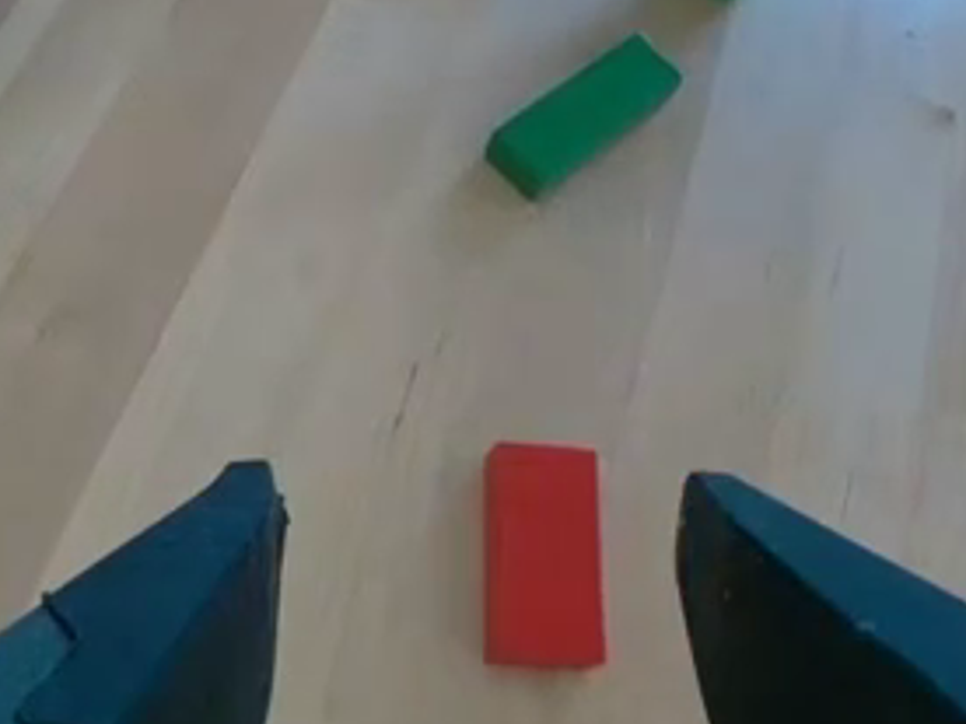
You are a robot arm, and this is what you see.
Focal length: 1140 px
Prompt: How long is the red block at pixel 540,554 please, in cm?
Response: 6.4

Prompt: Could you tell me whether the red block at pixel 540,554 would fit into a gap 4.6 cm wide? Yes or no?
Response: Yes.

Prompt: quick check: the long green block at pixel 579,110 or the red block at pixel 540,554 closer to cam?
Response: red block

